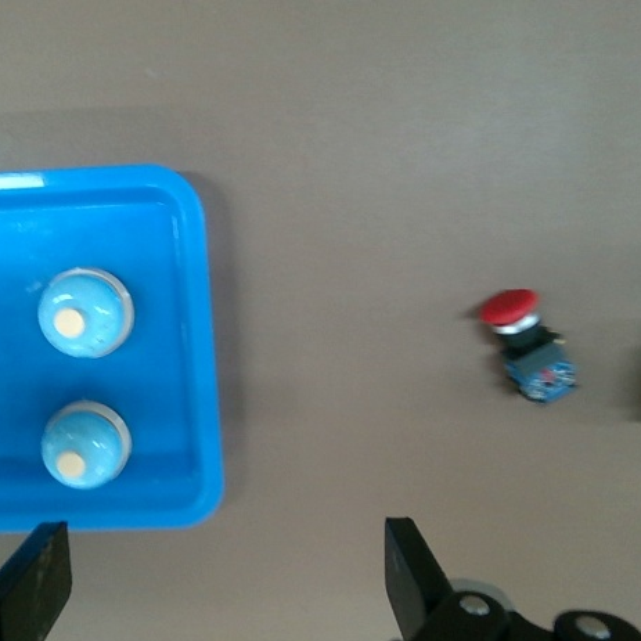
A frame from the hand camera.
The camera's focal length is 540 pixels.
From the end effector fingertips to the tray located at x=205, y=346 it is 21 cm.
